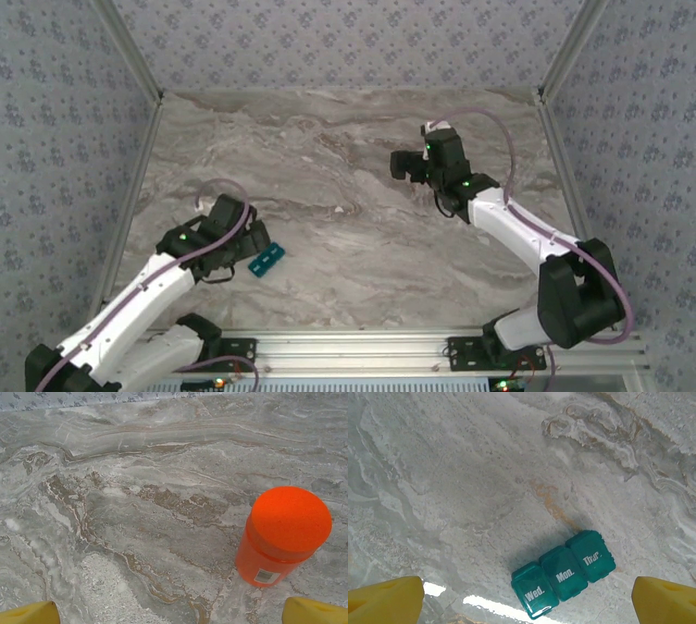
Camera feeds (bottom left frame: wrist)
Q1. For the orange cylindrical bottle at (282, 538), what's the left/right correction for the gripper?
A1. Roughly 7.3 cm to the right.

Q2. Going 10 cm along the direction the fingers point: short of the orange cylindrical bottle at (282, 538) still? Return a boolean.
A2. false

